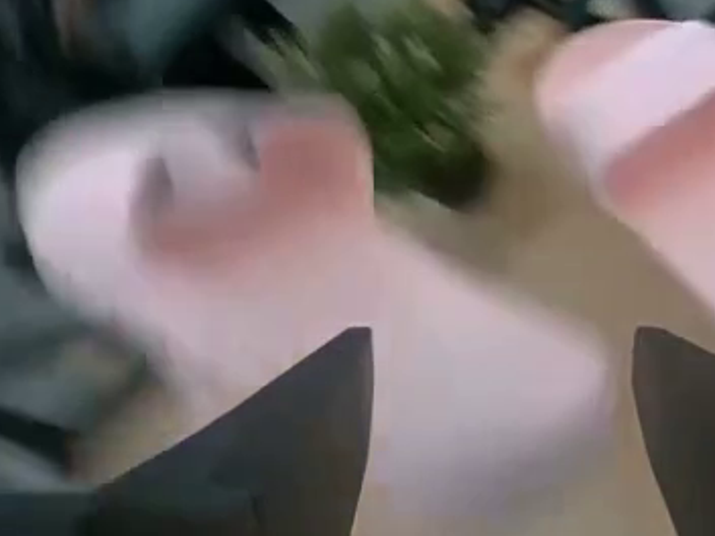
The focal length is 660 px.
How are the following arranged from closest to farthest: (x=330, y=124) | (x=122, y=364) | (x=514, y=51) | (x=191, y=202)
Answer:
(x=191, y=202)
(x=330, y=124)
(x=514, y=51)
(x=122, y=364)

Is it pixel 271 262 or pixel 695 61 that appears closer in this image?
pixel 271 262

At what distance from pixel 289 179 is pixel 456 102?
0.869ft

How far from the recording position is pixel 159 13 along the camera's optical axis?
0.96 metres

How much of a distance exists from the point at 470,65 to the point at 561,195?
143mm

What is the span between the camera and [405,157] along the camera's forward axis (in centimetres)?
47.9

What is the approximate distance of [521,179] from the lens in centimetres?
58.6

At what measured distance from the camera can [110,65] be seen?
324 mm

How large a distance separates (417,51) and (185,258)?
0.974 feet

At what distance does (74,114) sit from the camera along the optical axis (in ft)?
1.04

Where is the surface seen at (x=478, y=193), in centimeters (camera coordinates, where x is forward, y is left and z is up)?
(59.8, -11.2, 6.8)

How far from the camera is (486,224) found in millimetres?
592

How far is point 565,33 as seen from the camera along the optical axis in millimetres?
628

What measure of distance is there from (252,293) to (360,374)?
14.0 centimetres

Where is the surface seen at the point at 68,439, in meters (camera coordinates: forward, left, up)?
(0.843, 0.337, -0.202)

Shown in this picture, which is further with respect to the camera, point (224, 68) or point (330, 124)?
point (224, 68)

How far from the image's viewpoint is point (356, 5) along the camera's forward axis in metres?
0.49
